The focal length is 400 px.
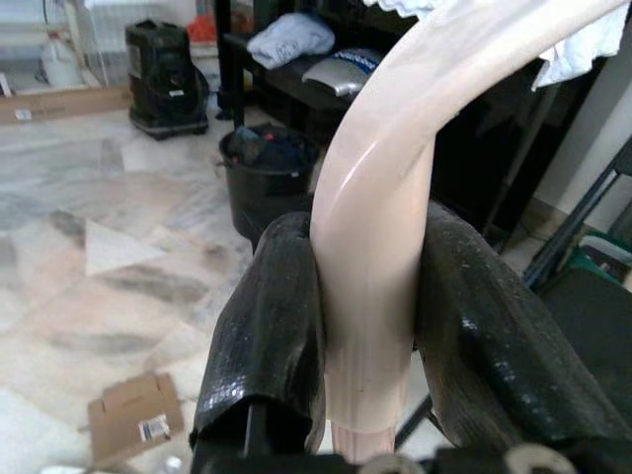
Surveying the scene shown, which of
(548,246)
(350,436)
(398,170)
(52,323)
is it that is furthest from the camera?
(52,323)

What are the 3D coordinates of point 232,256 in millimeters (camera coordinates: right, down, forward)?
(-239, 74, 1138)

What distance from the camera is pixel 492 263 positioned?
65mm

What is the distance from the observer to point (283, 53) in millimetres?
1145

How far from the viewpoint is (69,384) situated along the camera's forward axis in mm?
817

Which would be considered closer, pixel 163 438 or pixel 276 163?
pixel 163 438

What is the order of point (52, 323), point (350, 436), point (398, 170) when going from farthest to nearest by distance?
point (52, 323)
point (350, 436)
point (398, 170)

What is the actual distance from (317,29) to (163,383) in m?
1.032

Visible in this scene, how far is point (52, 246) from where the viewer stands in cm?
109.3

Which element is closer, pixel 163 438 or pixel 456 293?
pixel 456 293

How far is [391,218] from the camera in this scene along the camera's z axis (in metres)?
0.064

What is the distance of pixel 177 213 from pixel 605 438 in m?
1.289

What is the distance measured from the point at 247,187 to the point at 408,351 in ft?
3.281

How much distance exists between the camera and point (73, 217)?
1.192 meters

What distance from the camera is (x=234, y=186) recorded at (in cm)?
109.5

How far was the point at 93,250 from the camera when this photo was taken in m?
1.099

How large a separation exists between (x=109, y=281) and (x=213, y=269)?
0.260 m

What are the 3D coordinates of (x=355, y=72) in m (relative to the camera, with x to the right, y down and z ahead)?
(0.098, -0.404, 1.029)

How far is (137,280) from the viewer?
1.031 metres

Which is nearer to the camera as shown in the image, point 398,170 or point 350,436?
point 398,170

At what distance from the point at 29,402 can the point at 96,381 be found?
0.117 metres

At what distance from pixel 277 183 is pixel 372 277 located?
3.193 feet

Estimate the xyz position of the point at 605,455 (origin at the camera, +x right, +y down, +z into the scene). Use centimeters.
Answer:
(6.3, 4.9, 8.7)
